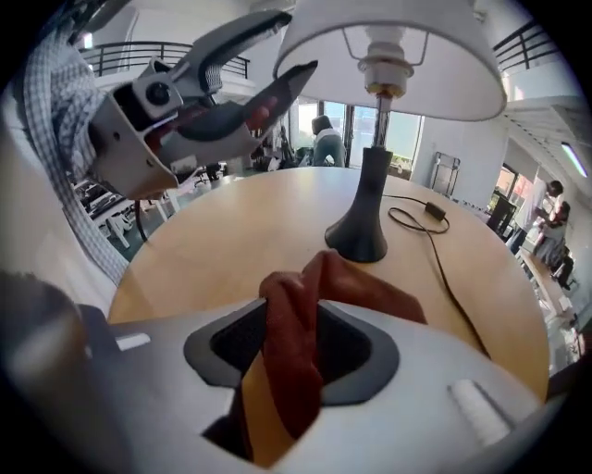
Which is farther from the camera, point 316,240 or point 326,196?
point 326,196

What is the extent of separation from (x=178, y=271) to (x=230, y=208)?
0.620 ft

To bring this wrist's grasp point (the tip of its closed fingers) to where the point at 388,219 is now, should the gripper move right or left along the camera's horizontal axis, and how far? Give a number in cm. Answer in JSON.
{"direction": "right", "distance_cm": 20.4}

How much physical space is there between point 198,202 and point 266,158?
3.703m

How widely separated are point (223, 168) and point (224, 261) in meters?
4.787

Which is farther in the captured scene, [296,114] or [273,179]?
[296,114]

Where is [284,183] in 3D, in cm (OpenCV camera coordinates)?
(-3.3, -16.4, 45.0)

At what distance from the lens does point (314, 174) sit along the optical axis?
0.547m

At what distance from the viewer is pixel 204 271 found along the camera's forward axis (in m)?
0.166

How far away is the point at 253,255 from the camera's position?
0.193m

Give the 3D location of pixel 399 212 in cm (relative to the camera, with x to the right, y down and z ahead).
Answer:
(25.1, -4.9, 28.5)

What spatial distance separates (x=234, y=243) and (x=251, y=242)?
0.028m

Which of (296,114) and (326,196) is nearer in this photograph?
(326,196)

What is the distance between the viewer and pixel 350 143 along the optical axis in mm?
2920

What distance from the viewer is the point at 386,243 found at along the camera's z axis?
0.194m

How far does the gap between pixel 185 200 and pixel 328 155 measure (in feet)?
9.319

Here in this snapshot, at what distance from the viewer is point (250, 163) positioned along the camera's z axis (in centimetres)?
381.9

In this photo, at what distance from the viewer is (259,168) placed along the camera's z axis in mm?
3758

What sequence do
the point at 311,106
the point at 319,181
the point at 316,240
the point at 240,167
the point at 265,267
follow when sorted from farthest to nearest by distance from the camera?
the point at 240,167 → the point at 311,106 → the point at 319,181 → the point at 316,240 → the point at 265,267

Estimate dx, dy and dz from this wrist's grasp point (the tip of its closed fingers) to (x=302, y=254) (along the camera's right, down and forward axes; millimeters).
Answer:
(18, -23, 86)

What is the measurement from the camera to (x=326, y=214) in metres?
0.283

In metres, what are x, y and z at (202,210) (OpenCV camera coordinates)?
(-0.230, -0.056, 0.309)

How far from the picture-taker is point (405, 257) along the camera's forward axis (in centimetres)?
17.6

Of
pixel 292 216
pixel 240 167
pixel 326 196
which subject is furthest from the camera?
pixel 240 167

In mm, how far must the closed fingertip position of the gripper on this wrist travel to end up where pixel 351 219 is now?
147

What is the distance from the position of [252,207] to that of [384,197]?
36.2 cm
